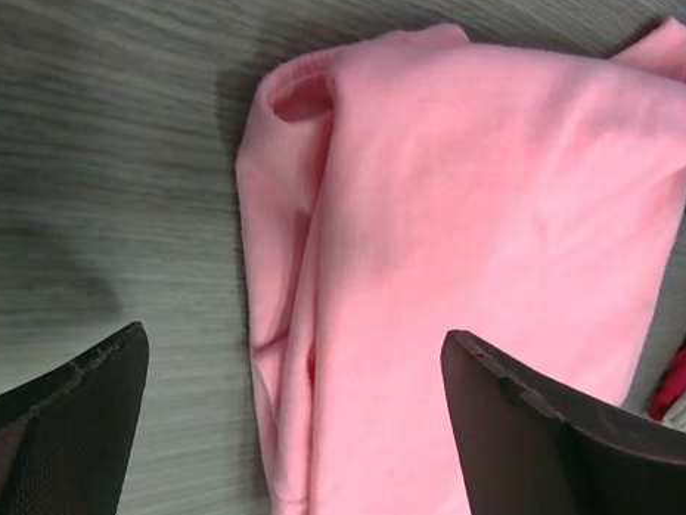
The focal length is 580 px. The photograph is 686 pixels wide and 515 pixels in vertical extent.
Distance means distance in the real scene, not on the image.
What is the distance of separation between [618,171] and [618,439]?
0.154 metres

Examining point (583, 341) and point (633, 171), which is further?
point (583, 341)

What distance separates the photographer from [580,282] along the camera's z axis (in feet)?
0.821

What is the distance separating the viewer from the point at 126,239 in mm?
145

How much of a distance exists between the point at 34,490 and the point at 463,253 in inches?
5.38

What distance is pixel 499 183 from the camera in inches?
6.97

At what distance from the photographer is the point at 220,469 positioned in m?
0.203

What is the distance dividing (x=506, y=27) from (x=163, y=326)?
0.146 m

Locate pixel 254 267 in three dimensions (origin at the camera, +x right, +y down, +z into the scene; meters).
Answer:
(-0.026, 0.003, 0.169)

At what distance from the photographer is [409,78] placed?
14.7 centimetres

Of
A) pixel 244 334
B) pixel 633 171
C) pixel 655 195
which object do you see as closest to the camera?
pixel 244 334

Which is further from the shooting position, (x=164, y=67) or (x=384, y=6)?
(x=384, y=6)

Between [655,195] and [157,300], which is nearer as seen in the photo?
[157,300]

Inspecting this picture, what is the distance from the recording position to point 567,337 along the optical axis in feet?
0.859

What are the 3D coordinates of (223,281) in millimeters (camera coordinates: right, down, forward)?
(-35, 7, 169)

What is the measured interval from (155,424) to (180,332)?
0.108 feet

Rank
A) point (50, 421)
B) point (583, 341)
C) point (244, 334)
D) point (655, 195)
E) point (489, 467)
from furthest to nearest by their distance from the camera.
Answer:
point (583, 341) > point (655, 195) > point (244, 334) > point (489, 467) > point (50, 421)

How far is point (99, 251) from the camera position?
0.465 ft

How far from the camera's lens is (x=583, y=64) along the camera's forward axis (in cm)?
19.1

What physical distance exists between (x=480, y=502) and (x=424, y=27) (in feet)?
0.429

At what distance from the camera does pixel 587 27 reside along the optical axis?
22.0 centimetres

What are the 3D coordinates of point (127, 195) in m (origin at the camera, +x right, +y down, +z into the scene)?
(-0.053, -0.015, 0.140)
